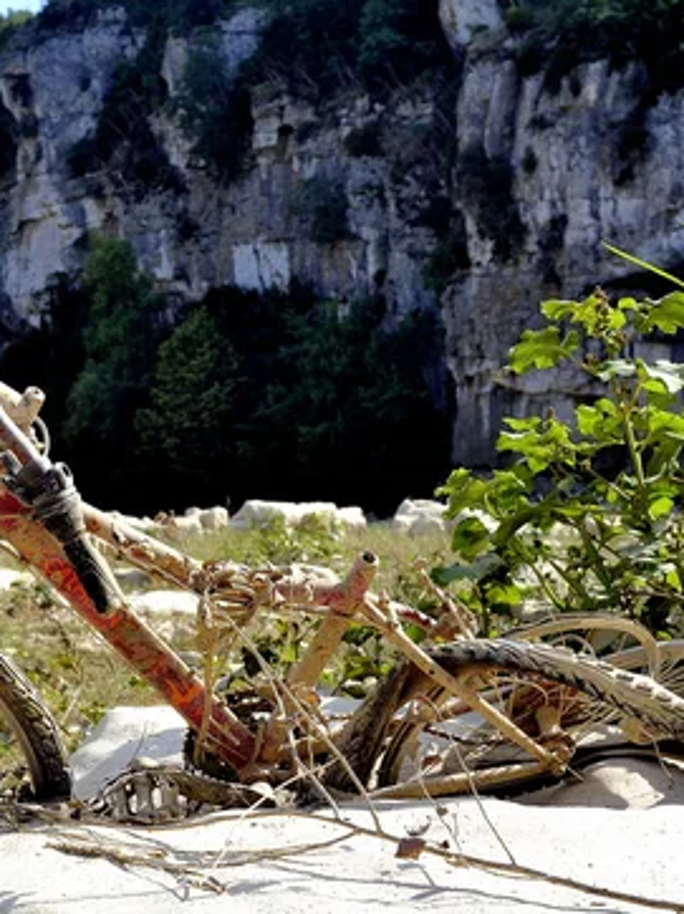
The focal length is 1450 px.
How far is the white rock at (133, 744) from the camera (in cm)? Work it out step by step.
Edges: (70, 768), (186, 722)
Physical size ≈ 32.5 cm
Size in the image = √((186 − 70)² + (768 − 722)²) = 125 px
Depth = focal length × physical size / size in the image = 1450 × 32.5 / 125 = 377.0 cm
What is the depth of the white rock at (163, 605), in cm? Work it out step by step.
Edges: (129, 600), (197, 600)
Physical size ≈ 32.8 cm
Size in the image = 197 − 129 = 68 px
Depth = focal length × physical size / size in the image = 1450 × 32.8 / 68 = 699.4 cm
